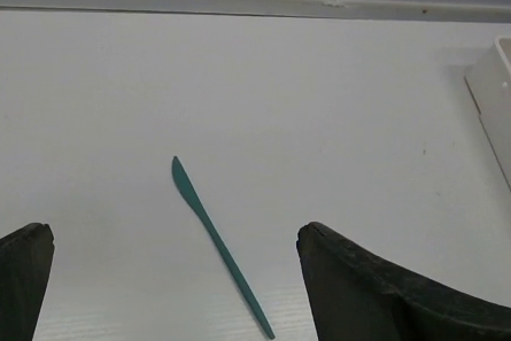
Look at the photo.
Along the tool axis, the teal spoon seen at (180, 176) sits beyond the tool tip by 0.19 metres.
